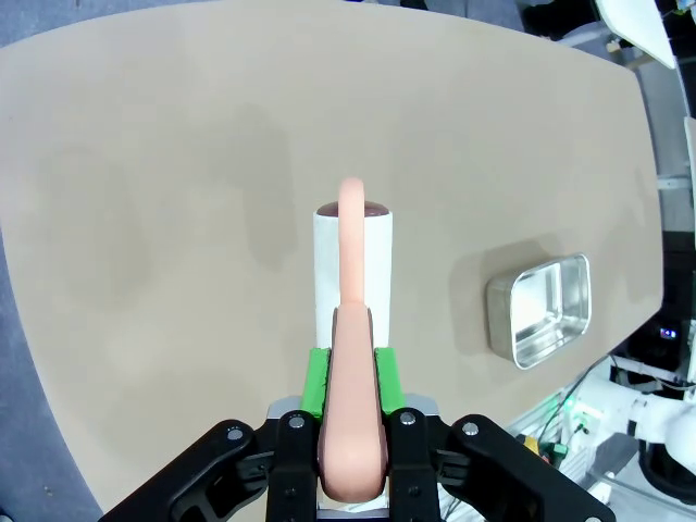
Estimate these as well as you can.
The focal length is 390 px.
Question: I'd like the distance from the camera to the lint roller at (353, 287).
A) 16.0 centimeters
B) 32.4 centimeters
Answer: A)

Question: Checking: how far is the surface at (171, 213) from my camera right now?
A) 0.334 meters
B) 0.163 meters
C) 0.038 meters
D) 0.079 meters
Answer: A)

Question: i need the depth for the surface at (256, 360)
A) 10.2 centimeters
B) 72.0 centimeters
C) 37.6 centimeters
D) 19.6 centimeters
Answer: C)

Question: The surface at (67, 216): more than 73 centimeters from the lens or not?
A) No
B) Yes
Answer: A)

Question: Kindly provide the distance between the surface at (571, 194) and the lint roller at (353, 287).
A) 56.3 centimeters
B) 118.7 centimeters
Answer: A)

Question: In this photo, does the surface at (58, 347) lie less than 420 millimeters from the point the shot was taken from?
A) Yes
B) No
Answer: A)

